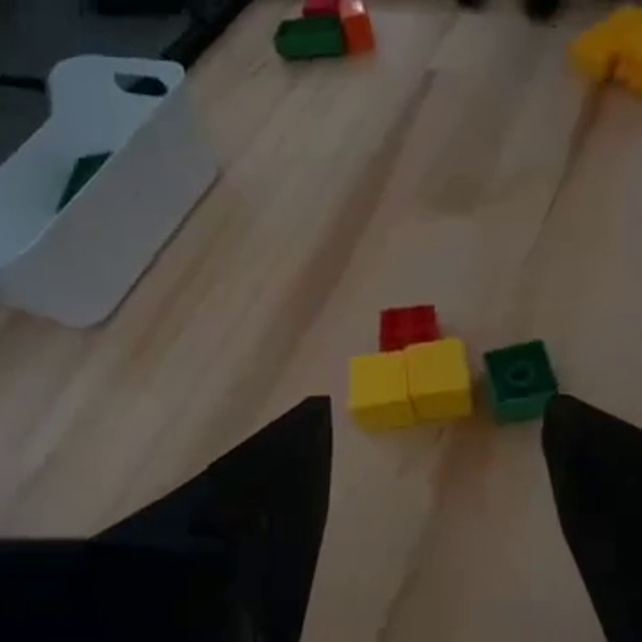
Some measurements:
Query: For grasp planning: is the width of the green block @ [519, 373] more than 50 mm? Format: JSON
Result: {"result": false}
Query: In the picture, is the green block @ [519, 373] further left or further right than the red block @ [409, 323]? Format: JSON
Result: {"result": "right"}
